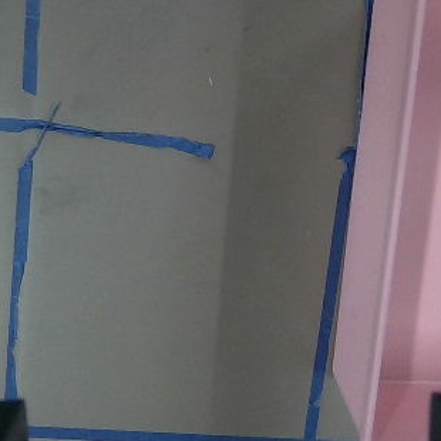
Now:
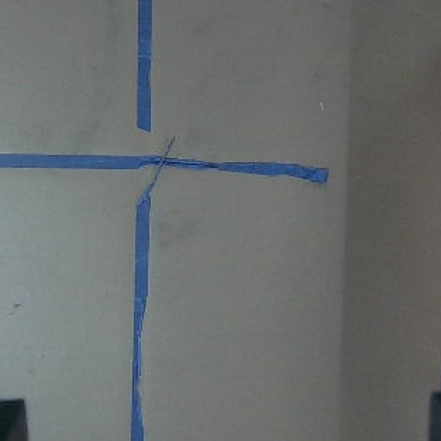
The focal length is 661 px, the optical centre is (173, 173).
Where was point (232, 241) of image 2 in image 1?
[114, 211]
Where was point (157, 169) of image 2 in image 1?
[41, 134]
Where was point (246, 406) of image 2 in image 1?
[121, 374]
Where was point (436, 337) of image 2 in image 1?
[310, 317]
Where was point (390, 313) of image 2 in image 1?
[267, 291]
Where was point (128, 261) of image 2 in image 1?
[8, 224]
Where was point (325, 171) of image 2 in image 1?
[210, 147]
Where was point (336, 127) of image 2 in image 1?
[224, 103]
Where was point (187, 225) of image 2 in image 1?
[69, 192]
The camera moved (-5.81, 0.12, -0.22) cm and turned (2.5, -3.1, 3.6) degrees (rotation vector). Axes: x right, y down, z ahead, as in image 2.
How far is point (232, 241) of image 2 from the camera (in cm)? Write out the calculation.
Same point in image 1: (114, 211)
Lens distortion: small
Without the rotation = (114, 211) rotated by (-2.5, 3.1, -3.6) degrees = (153, 242)
Parallax in x = 153 − 232 = -79 px
Pixels from centre = 153 − 173 = -20 px
Depth = (focal length × move right − pixels from centre × move ahead) ÷ parallax = (661 × (-5.81) − (-20) × (-0.22)) ÷ (-79) = (-3840.41 − 4.4) ÷ (-79) = -3844.81 ÷ (-79) = 48.7 cm
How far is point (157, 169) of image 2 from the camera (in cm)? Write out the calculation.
Same point in image 1: (41, 134)
Lens distortion: small
Without the rotation = (41, 134) rotated by (-2.5, 3.1, -3.6) degrees = (77, 170)
Parallax in x = 77 − 157 = -80 px
Pixels from centre = 77 − 173 = -96 px
Depth = (focal length × move right − pixels from centre × move ahead) ÷ parallax = (661 × (-5.81) − (-96) × (-0.22)) ÷ (-80) = (-3840.41 − 21.12) ÷ (-80) = -3861.53 ÷ (-80) = 48.3 cm
